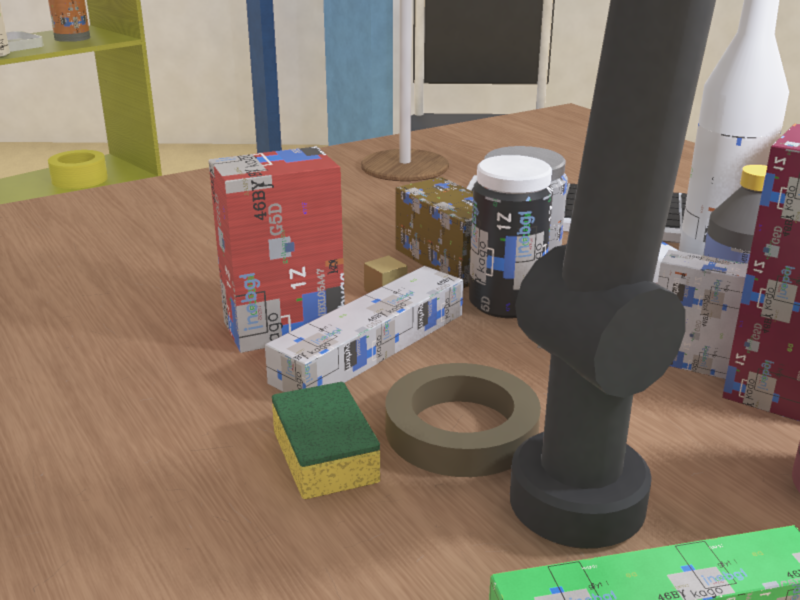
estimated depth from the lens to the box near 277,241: 74.3 cm
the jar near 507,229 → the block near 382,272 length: 13.2 cm
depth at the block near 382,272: 85.0 cm
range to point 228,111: 403.3 cm
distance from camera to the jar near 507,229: 78.7 cm
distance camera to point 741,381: 69.7 cm
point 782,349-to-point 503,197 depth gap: 10.8 cm
